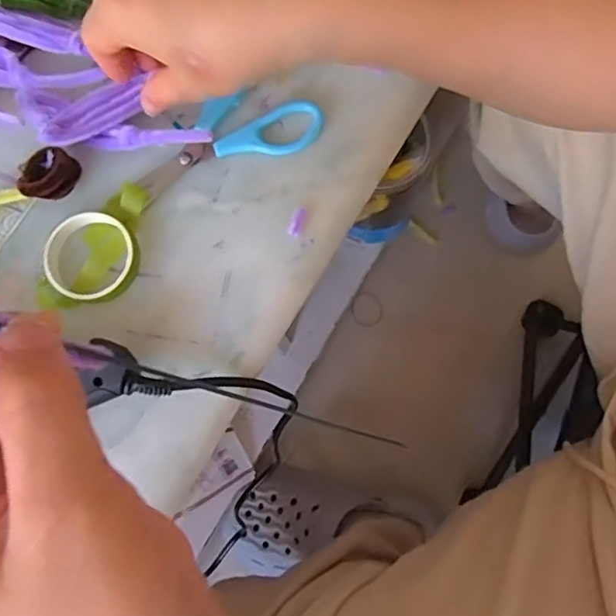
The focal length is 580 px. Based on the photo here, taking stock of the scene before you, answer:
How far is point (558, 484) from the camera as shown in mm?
431

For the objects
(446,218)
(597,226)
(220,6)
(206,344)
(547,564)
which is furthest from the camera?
(446,218)

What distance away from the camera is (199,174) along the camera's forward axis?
1.108 ft

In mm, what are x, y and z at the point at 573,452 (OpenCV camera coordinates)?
(211, 114, 459)

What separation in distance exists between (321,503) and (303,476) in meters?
0.042

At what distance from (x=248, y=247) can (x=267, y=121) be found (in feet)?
0.248

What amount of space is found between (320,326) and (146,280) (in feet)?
1.148

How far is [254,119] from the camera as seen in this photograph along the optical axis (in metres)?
0.338

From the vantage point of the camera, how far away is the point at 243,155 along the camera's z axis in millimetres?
337

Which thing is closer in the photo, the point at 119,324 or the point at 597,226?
the point at 119,324

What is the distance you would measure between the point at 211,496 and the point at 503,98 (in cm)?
51.8

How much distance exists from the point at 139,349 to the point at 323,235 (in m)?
0.120

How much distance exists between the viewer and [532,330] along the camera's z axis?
2.432ft

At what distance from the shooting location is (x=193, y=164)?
0.338 meters

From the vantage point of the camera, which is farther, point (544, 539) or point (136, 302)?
point (544, 539)

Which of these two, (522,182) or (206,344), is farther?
(522,182)

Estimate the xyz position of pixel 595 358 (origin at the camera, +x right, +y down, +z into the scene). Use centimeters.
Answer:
(25.9, 4.5, 51.7)

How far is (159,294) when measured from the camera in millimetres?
331

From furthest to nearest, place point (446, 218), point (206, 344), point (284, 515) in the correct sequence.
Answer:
point (446, 218)
point (284, 515)
point (206, 344)

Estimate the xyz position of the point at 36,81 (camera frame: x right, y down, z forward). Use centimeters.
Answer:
(-16.1, -13.5, 34.7)

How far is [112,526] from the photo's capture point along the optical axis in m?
0.145

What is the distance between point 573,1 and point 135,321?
10.54 inches

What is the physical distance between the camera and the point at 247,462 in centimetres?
63.6
